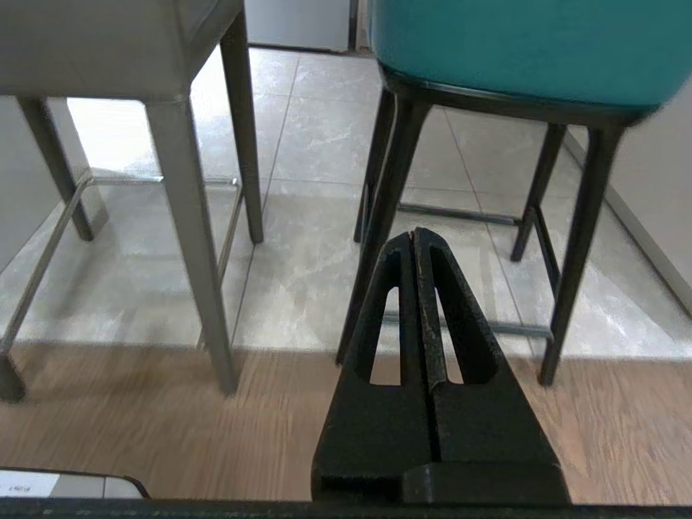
the surface at <667, 92> distance to camera (cm) = 50.1
front-most of the surface at <688, 214>, the surface at <157, 440> = surface at <157, 440>
distance camera to the surface at <633, 414> (cm) = 82.4
the surface at <12, 413> ↔ the surface at <111, 205> distance (cm) = 57.5
farther from lens, the surface at <111, 205> or the surface at <12, 413> = surface at <111, 205>
viewer distance to the surface at <69, 407> (cm) = 79.6
